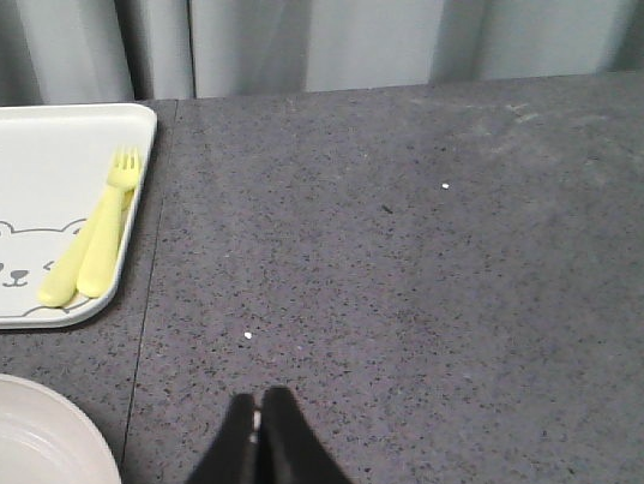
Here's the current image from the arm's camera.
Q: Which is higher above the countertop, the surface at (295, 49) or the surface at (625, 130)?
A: the surface at (295, 49)
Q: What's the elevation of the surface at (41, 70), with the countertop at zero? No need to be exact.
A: 3 cm
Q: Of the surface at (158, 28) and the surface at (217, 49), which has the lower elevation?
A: the surface at (217, 49)
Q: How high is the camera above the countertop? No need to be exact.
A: 27 cm
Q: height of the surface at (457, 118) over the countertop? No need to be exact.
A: 0 cm
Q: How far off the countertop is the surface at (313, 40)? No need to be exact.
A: 4 cm
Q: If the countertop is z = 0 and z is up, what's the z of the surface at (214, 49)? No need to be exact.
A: 5 cm
